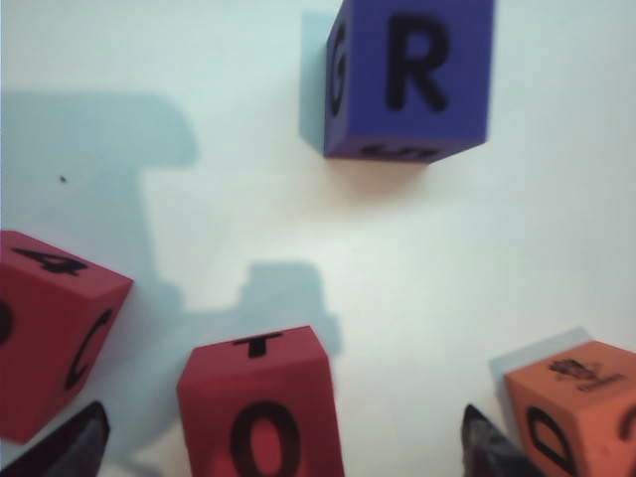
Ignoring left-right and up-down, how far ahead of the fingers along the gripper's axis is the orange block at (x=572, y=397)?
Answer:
About 64 millimetres along the axis.
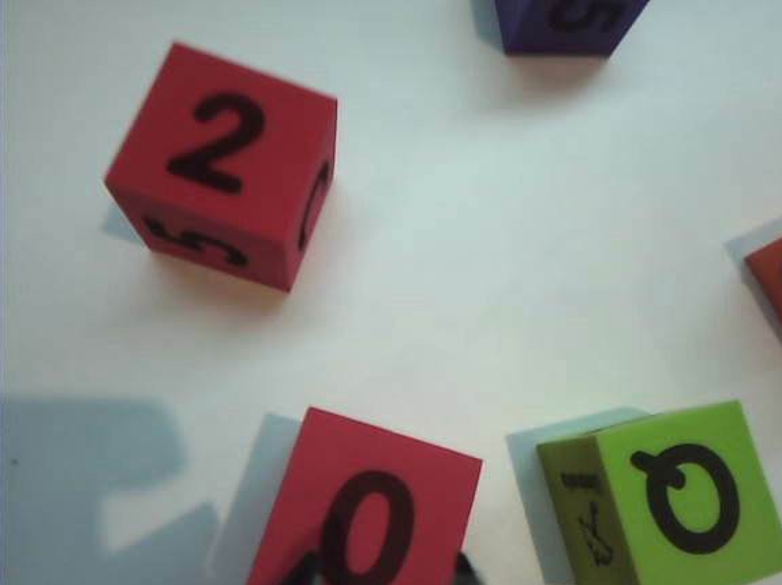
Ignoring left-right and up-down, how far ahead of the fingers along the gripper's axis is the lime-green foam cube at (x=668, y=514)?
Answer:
About 66 millimetres along the axis.
